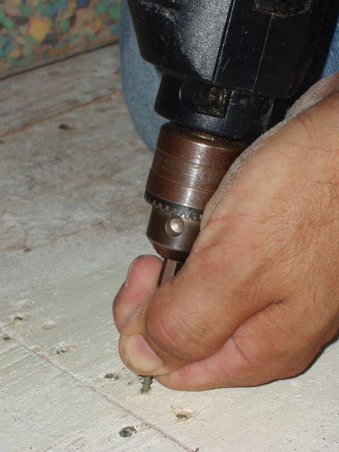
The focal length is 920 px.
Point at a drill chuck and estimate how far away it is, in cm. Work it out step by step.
Location: (184, 185)
Edge pixels: (163, 257), (200, 133)
Size in the image = sqrt((200 - 163)**2 + (257 - 133)**2) = 129 px
Real size ~ 5.6 cm
Distance = focal length * real size / size in the image = 920 * 5.6 / 129 = 39.9 cm
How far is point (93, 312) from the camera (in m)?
0.481
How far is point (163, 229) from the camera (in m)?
0.403
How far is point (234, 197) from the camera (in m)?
0.384
